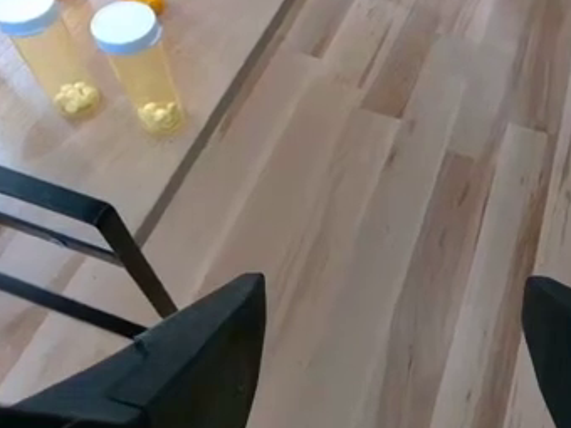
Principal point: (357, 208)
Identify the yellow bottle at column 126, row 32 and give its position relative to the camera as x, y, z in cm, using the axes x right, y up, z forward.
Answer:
[-9.2, 7.0, 21.8]
